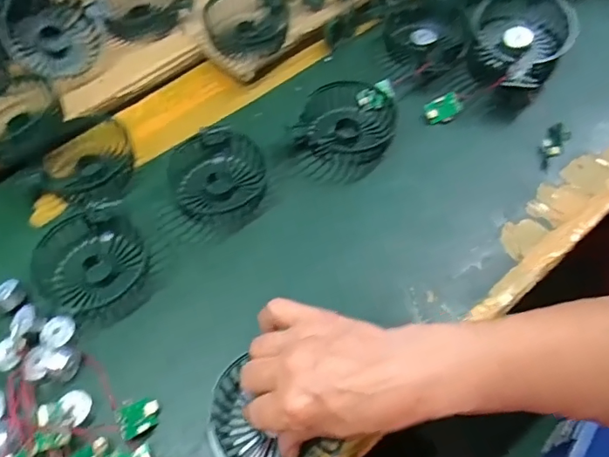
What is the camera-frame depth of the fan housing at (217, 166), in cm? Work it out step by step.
Opposite edges: (166, 172), (267, 172)
True size across the view ≈ 9.0 cm
Apparent size = 267 − 166 = 101 px
Focal length ≈ 500 px
Depth = focal length × true size / apparent size = 500 × 9.0 / 101 = 44.6 cm
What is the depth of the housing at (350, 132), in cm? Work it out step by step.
Opposite edges: (290, 132), (395, 132)
True size across the view ≈ 9.9 cm
Apparent size = 395 − 290 = 105 px
Depth = focal length × true size / apparent size = 500 × 9.9 / 105 = 47.1 cm
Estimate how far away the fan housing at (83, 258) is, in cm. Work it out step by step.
Opposite edges: (40, 293), (131, 220)
True size across the view ≈ 9.5 cm
Apparent size = √((131 − 40)² + (293 − 220)²) = 117 px
Depth = focal length × true size / apparent size = 500 × 9.5 / 117 = 40.6 cm
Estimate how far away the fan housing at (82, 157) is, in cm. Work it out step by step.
Opposite edges: (31, 189), (127, 132)
True size across the view ≈ 10.5 cm
Apparent size = √((127 − 31)² + (189 − 132)²) = 112 px
Depth = focal length × true size / apparent size = 500 × 10.5 / 112 = 46.9 cm
